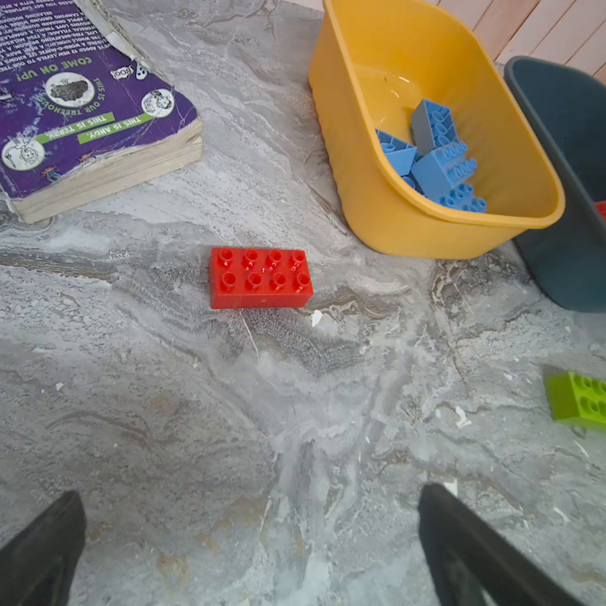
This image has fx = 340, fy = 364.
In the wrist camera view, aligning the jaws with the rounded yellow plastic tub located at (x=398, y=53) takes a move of 15.8 cm to the right and 15.4 cm up.
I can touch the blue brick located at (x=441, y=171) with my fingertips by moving 14.7 cm to the right, 6.1 cm up and 21.2 cm forward.
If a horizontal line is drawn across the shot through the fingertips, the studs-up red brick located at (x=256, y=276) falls above it.
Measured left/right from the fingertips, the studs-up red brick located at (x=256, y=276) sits 0.5 cm to the right.
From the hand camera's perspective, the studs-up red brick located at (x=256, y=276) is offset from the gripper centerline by 1.2 cm up.
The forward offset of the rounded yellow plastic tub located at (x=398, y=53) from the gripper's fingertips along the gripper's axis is 36.7 cm.
